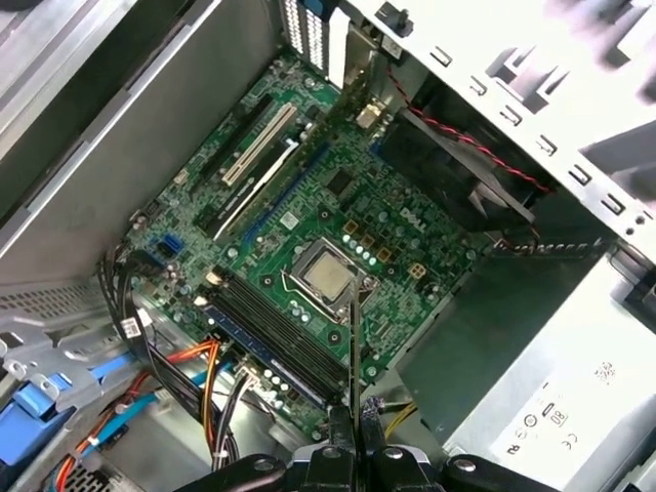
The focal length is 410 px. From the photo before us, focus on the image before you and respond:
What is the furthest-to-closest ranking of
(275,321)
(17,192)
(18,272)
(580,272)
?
1. (275,321)
2. (18,272)
3. (580,272)
4. (17,192)

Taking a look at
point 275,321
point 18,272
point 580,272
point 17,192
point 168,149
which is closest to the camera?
point 17,192

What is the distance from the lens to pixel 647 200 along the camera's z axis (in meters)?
0.362

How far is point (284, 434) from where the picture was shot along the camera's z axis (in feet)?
1.161

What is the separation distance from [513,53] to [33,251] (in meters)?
0.397

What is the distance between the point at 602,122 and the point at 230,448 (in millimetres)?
418

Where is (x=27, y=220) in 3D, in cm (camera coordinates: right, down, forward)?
(-14.8, -1.5, 19.8)

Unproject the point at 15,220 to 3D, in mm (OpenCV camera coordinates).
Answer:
(-152, -15, 197)

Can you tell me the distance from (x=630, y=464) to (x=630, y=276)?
0.316ft

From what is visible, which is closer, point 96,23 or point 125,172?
point 125,172

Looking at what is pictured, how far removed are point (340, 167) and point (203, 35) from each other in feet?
0.478

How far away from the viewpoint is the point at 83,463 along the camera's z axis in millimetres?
352

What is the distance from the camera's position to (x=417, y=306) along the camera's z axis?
0.350m

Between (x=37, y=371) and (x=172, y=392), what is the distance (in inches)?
3.65

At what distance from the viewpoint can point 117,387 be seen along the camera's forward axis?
0.264 m

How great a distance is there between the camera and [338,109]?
0.295 meters

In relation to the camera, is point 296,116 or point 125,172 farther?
point 296,116

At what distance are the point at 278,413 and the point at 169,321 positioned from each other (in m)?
0.123

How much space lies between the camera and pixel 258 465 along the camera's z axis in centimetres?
10.7

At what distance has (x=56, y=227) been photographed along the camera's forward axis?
0.266 metres

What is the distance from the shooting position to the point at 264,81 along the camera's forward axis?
0.349 meters

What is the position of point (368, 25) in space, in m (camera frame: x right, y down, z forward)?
(0.024, -0.129, 0.230)

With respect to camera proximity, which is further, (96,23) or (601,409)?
(96,23)
